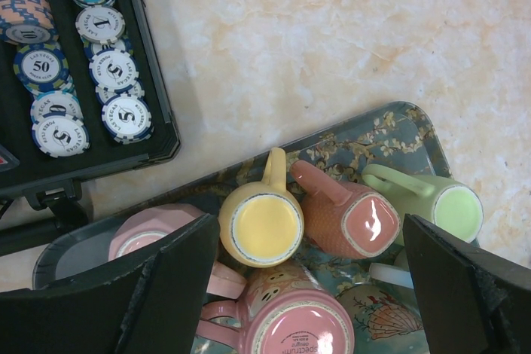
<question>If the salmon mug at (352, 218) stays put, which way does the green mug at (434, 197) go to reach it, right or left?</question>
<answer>Left.</answer>
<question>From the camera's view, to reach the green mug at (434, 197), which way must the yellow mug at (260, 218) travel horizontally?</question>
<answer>Right.</answer>
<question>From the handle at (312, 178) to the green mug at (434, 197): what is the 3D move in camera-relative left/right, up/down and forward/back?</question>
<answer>110 millimeters to the right, 17 millimeters down and 5 millimeters back.</answer>
